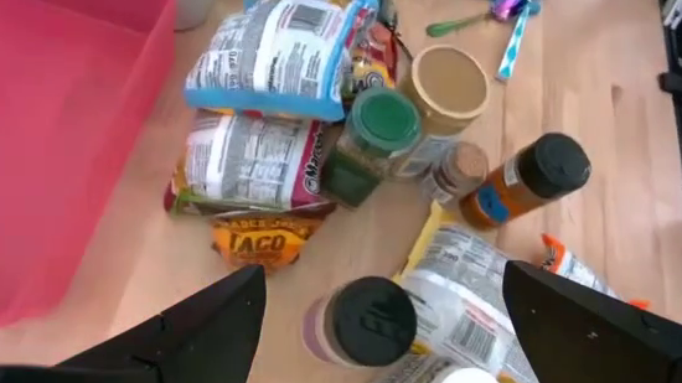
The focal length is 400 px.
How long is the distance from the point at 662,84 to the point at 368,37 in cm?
40.2

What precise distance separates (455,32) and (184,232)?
0.34 meters

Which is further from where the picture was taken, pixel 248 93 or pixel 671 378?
pixel 248 93

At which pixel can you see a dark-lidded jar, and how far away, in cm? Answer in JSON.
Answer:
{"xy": [365, 322], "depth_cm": 19.5}

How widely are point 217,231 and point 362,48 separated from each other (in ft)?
0.67

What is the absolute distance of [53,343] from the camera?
0.25 m

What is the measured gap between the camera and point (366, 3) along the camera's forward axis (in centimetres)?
32.3

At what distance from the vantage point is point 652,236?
404 mm

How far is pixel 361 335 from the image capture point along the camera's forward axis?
19.2 centimetres

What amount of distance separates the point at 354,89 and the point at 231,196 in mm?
131

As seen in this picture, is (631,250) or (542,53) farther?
(542,53)

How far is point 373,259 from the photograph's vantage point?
0.32 m

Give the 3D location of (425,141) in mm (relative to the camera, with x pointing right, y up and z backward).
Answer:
(60, 35, -283)

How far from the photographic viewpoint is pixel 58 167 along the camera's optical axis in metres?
0.29

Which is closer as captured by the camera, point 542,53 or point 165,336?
point 165,336

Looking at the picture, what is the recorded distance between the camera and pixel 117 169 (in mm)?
287

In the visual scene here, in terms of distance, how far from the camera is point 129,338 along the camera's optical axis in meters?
0.07

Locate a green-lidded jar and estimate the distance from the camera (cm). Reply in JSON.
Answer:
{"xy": [372, 134], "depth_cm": 24.0}

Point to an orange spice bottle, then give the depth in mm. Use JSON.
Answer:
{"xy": [528, 181], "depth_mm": 278}

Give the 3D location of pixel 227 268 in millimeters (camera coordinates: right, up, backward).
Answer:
(-84, -57, -296)
